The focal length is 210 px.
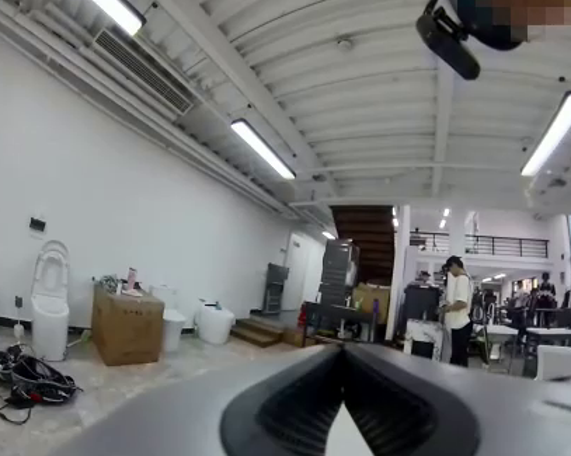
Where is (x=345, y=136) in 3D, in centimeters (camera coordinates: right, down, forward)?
(68.5, -112.3, 239.2)

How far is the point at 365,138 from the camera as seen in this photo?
2.297 metres

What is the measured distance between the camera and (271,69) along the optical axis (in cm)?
176.9

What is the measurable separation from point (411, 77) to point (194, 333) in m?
4.179

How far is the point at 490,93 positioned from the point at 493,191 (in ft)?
6.304

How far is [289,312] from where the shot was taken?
5067 mm

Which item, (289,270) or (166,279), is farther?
(289,270)

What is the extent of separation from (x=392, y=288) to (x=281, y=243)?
2.782 m

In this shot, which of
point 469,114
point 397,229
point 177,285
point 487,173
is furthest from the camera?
point 397,229

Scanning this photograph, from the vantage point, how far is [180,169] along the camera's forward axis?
3010 millimetres

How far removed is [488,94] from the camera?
3.640 ft

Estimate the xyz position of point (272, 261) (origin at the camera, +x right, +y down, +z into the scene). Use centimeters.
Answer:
(-29.6, 75.1, 478.9)

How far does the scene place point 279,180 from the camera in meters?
3.873

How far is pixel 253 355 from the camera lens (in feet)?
8.713

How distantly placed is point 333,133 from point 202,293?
9.873 ft

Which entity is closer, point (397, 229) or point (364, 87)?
point (364, 87)

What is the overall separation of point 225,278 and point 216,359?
1537 mm

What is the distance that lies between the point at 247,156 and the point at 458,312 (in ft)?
11.911

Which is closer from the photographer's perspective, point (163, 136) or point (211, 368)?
point (211, 368)

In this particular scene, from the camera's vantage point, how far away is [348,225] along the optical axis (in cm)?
423.0

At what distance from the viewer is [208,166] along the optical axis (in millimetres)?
3225

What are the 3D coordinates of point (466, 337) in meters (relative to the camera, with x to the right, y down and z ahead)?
(1.909, 1.216, 1.563)

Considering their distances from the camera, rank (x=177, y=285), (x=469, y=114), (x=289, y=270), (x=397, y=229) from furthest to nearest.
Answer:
(x=289, y=270) > (x=397, y=229) > (x=177, y=285) > (x=469, y=114)
